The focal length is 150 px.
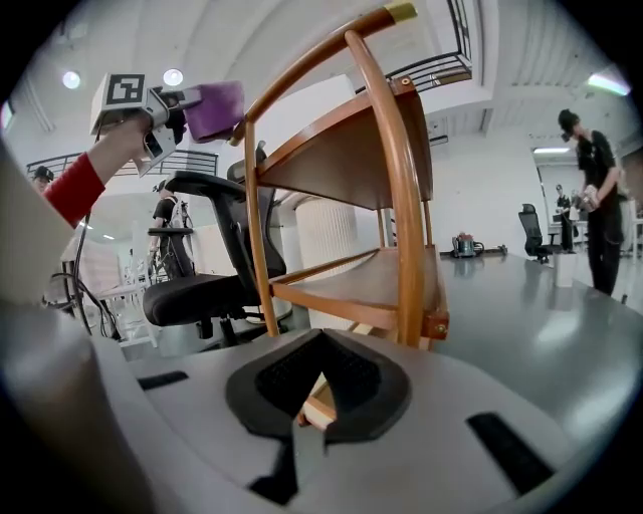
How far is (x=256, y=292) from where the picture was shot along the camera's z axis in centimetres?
42.1

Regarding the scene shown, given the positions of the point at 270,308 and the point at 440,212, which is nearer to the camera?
the point at 270,308

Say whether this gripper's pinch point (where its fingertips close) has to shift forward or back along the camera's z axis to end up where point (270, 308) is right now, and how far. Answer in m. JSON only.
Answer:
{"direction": "forward", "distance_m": 0.141}

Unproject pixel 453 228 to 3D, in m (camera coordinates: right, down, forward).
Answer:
(2.546, -0.569, 2.420)

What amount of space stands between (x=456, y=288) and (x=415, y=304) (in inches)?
56.63

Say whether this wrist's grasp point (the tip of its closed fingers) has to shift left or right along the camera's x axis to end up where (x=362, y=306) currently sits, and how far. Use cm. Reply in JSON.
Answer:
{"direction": "right", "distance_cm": 4.1}

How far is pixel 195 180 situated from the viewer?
250mm

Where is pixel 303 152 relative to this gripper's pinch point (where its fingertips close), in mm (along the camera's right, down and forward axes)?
(-21, -197, 74)

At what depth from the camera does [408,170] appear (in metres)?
0.085

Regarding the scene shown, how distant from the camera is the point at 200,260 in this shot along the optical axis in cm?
67.0

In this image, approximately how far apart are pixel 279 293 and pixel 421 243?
0.642 ft

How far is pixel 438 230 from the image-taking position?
103.39 inches

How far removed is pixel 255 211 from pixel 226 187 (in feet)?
0.628

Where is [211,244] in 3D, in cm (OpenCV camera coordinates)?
(-54.0, -6.1, 62.1)

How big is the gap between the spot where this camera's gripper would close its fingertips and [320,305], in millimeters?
57

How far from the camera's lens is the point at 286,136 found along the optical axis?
127.5 centimetres

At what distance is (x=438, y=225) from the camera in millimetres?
2609

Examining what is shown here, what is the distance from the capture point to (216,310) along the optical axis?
357 millimetres

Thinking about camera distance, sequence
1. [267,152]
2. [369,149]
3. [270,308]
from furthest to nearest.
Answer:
1. [267,152]
2. [270,308]
3. [369,149]

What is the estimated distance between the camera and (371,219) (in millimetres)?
926

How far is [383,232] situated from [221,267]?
0.801 metres

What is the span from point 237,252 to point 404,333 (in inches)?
16.17

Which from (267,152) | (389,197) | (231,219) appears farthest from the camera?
(267,152)

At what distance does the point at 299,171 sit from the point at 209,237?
2.092ft

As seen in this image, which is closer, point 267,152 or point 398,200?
point 398,200

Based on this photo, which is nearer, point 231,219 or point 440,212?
point 231,219

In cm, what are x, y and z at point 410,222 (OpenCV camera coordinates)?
(5.6, -2.3, 9.0)
